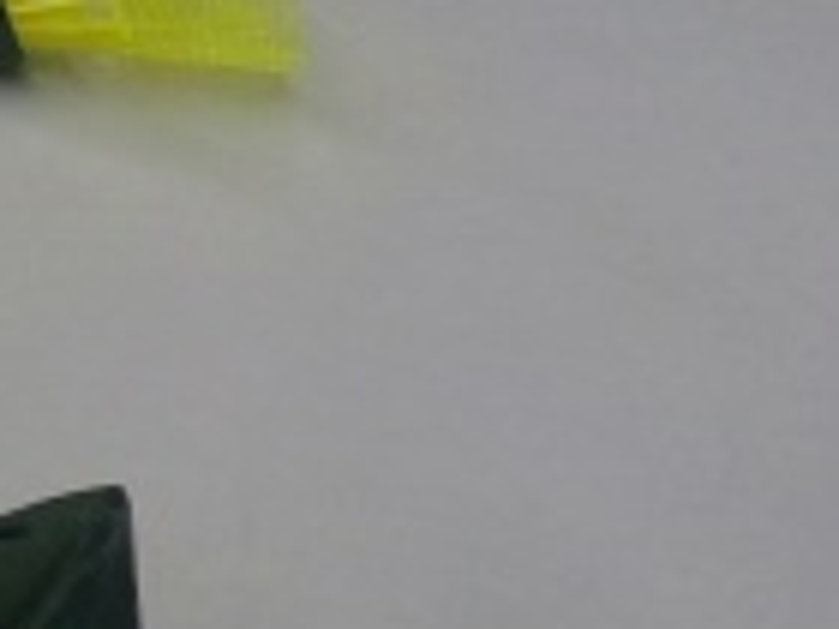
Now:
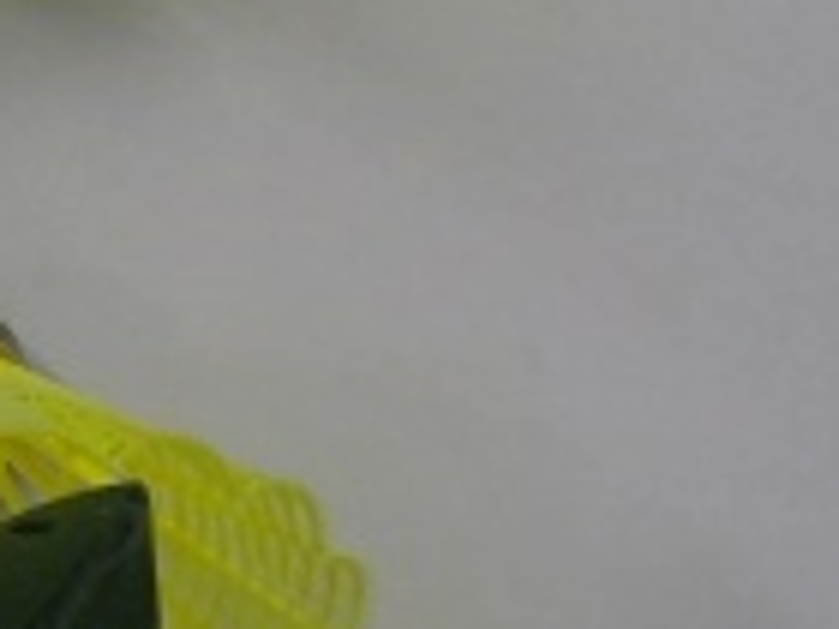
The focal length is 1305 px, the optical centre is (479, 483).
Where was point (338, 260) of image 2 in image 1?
[62, 455]
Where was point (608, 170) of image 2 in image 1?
[317, 359]
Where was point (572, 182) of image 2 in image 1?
[283, 372]
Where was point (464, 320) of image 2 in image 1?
[180, 504]
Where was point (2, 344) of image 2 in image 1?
out of view
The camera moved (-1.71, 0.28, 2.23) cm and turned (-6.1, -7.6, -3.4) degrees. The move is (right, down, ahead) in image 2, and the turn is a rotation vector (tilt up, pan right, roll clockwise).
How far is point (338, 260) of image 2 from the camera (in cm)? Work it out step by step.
Match in image 1: (62, 455)
Lens distortion: small
With the camera's turn undone = (62, 455) rotated by (6.1, 7.6, 3.4) degrees = (250, 299)
Disparity in x = 250 - 338 = -88 px
Pixels from centre = 250 - 479 = -229 px
Depth = (focal length * move right - pixels from centre * move ahead) / disparity = (1305 * (-1.71) - (-229) * 2.23) / (-88) = (-2231.55 - (-510.67)) / (-88) = -1720.88 / (-88) = 19.6 cm
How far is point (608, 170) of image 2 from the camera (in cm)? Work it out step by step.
Match in image 1: (317, 359)
Lens distortion: small
With the camera's turn undone = (317, 359) rotated by (6.1, 7.6, 3.4) degrees = (502, 214)
Disparity in x = 502 - 608 = -106 px
Pixels from centre = 502 - 479 = 23 px
Depth = (focal length * move right - pixels from centre * move ahead) / disparity = (1305 * (-1.71) - 23 * 2.23) / (-106) = (-2231.55 - 51.29) / (-106) = -2282.84 / (-106) = 21.5 cm
